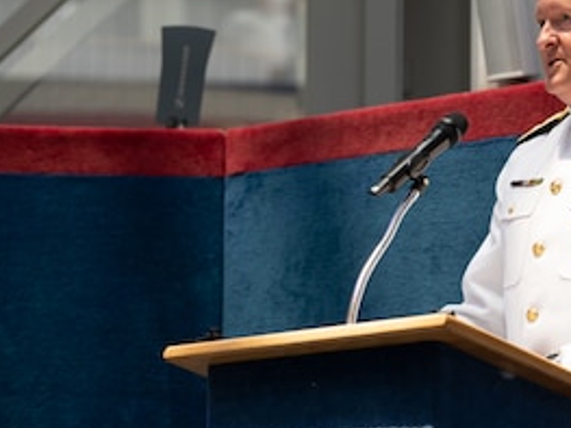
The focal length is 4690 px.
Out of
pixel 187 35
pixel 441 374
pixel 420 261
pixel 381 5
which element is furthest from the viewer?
pixel 381 5

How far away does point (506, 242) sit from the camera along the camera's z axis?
8.36 m

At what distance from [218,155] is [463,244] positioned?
1109 mm

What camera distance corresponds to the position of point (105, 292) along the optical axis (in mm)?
11338

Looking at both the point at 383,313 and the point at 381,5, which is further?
the point at 381,5

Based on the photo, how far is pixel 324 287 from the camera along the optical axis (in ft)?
36.6

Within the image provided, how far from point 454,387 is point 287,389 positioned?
1.17ft

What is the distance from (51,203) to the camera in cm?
1136

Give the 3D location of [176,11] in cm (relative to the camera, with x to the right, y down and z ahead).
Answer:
(-43, -81, 1870)

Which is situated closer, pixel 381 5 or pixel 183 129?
pixel 183 129

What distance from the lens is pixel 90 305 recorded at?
37.1 feet

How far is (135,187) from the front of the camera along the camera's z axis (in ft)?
37.6

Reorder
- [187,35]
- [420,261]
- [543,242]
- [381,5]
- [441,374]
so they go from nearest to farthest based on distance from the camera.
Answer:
[441,374]
[543,242]
[420,261]
[187,35]
[381,5]

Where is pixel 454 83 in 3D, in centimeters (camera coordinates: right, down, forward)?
(67, -51, 1841)

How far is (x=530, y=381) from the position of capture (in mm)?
7131

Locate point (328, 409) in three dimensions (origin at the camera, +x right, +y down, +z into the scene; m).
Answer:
(0.07, 0.29, 7.04)

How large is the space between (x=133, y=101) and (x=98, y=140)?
6.90m

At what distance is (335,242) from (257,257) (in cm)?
30

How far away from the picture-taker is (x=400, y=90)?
16.9 metres

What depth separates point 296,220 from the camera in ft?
36.9

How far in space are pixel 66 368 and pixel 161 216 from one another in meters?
0.48

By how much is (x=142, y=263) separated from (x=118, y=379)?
303 millimetres
